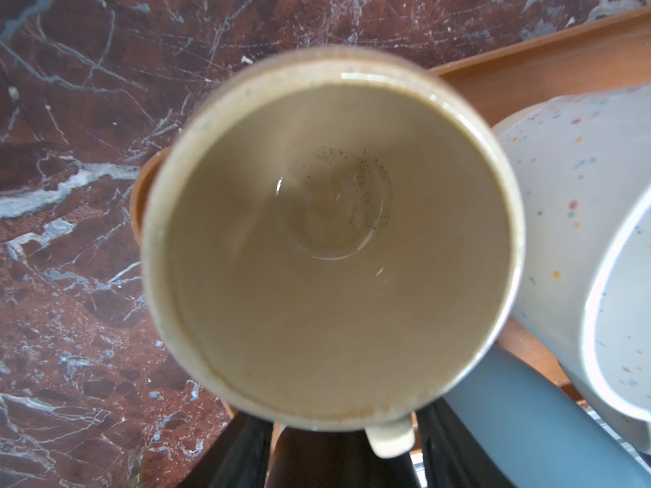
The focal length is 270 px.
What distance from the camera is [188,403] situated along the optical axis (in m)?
0.191

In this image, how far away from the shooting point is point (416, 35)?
12.5cm

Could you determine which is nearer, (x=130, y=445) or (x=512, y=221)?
(x=512, y=221)

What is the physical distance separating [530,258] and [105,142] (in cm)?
18.2

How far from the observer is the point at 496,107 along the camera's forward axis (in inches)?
5.17

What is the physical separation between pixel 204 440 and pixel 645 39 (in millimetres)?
339

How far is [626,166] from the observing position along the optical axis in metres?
0.056

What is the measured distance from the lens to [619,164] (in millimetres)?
58

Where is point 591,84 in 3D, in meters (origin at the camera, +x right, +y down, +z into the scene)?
(0.135, -0.076, 0.128)

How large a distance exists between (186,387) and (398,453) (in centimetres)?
15.8

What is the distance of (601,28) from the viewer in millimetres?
113

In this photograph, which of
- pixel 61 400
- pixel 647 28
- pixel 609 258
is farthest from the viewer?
pixel 61 400

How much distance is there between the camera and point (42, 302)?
0.540 ft

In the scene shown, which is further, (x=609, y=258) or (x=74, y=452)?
(x=74, y=452)

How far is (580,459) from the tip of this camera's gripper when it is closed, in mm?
93

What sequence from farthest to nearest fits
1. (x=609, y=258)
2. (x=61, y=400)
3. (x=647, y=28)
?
(x=61, y=400), (x=647, y=28), (x=609, y=258)

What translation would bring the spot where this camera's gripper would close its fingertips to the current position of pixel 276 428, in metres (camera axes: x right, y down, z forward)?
(-0.032, 0.043, 0.058)

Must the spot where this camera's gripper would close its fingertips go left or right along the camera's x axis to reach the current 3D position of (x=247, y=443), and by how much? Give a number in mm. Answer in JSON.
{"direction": "left", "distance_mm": 26}

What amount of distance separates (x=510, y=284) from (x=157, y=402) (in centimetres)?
21.8

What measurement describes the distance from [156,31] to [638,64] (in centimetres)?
23.0

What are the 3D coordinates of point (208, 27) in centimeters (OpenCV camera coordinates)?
(-5.0, -8.9, 12.4)

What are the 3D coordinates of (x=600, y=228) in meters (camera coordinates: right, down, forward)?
(0.062, -0.003, 0.057)

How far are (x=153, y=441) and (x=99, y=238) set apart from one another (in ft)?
0.458

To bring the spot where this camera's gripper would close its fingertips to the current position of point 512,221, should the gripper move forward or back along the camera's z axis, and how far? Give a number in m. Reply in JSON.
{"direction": "back", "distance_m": 0.035}

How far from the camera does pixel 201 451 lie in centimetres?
20.5

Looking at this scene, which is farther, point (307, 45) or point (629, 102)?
point (307, 45)

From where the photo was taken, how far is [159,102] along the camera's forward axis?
5.24 inches
